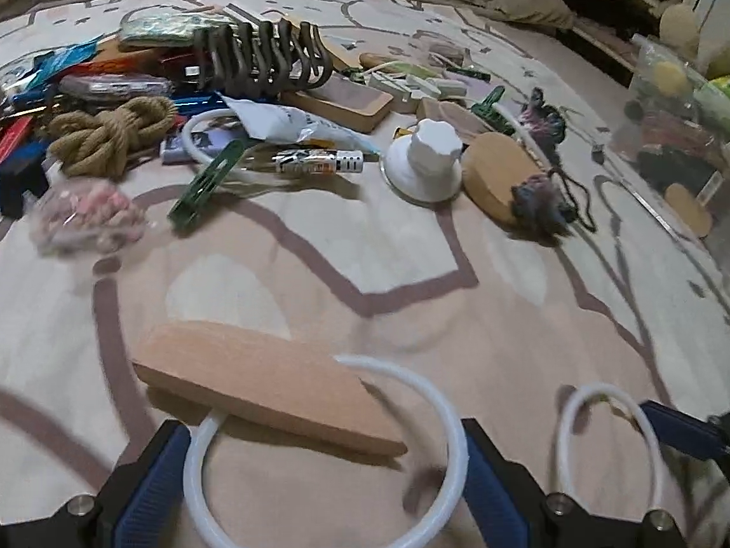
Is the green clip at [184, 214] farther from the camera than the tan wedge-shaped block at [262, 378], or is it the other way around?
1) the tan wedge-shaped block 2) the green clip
2) the green clip
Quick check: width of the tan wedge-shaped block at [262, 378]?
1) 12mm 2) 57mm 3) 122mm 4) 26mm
4) 26mm
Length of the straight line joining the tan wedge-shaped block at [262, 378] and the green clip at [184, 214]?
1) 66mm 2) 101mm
2) 101mm
